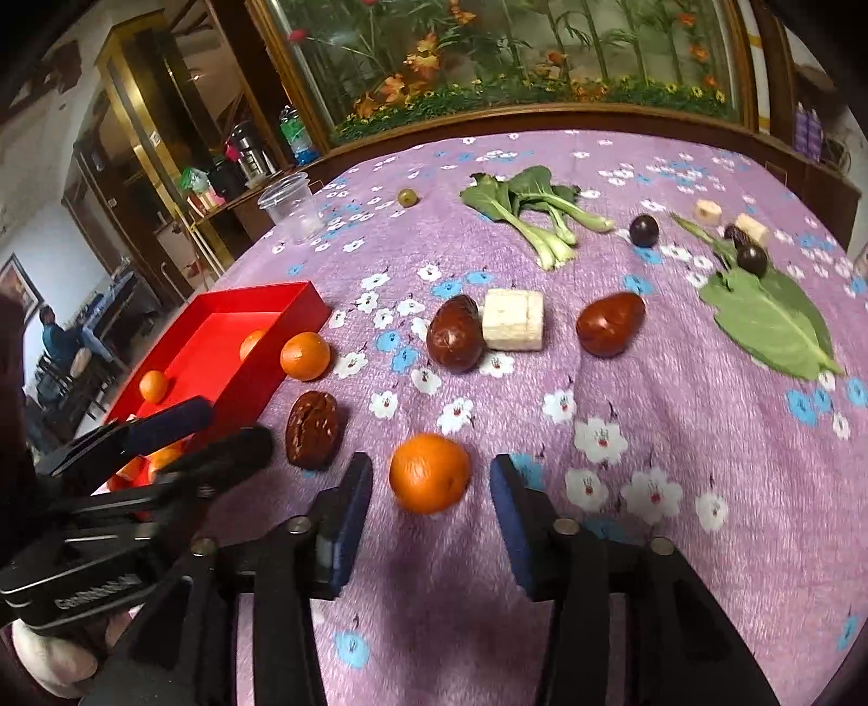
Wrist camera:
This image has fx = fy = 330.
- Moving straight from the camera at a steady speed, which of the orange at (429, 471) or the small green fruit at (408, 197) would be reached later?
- the small green fruit
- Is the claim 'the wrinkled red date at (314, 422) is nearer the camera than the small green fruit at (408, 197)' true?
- yes
